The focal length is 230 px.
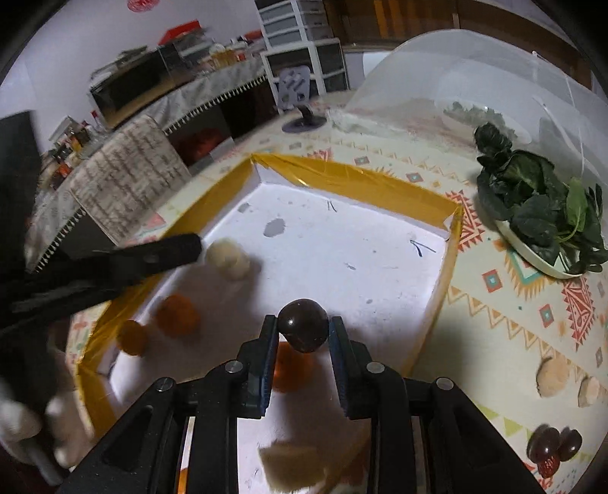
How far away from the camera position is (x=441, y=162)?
0.787 ft

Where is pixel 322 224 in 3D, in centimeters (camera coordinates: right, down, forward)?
(2.0, -3.5, 21.4)

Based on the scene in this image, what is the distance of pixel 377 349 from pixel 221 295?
0.134m

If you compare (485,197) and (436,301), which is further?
(485,197)

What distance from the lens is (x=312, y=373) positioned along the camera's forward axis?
142 millimetres

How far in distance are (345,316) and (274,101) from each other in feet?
5.096

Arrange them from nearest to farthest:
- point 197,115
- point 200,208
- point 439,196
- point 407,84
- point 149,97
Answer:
point 439,196 < point 200,208 < point 407,84 < point 149,97 < point 197,115

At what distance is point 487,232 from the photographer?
172 mm

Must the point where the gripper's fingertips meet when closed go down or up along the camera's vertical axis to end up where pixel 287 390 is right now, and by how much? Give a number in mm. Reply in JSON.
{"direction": "down", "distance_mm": 40}

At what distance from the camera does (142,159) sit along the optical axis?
0.647m

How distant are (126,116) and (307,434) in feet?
4.281

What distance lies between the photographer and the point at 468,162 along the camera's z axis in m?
0.232

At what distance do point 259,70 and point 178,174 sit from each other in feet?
2.982

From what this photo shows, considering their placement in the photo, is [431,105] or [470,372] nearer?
[470,372]

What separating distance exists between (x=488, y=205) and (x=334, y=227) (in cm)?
15.2

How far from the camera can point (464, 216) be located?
0.188m

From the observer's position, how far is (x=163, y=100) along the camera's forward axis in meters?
0.779

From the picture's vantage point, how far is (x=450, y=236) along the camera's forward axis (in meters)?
0.161

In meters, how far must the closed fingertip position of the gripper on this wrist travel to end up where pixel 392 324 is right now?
0.066

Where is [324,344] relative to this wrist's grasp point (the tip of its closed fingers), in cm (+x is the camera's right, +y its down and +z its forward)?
(1.5, 2.0, 2.2)

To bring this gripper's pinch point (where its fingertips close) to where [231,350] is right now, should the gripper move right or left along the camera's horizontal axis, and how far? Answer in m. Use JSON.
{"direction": "left", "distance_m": 0.054}

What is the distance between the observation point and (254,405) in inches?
2.63

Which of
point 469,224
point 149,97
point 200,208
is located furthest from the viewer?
point 149,97

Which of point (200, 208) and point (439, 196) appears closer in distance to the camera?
point (439, 196)

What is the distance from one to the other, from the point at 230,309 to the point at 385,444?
162mm

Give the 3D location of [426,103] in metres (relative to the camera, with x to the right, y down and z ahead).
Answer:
(0.208, -0.262, 0.275)

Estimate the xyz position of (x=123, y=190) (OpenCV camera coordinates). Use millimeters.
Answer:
(-633, -257, 627)
